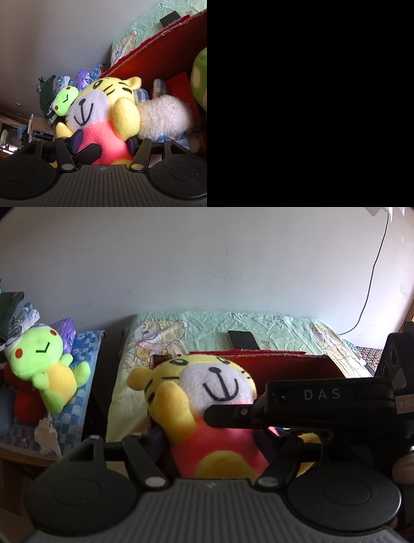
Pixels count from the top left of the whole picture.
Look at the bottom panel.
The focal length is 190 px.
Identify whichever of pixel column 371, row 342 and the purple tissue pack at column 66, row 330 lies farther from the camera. pixel column 371, row 342
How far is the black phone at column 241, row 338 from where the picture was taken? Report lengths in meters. around 0.507 m
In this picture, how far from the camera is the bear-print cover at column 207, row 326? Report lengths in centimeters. around 54.6 cm
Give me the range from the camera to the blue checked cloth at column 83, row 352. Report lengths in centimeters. around 41.8 cm
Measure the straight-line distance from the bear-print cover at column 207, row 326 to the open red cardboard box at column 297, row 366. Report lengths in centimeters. around 32.4 cm
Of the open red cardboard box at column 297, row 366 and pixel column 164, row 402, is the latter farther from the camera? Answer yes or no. no
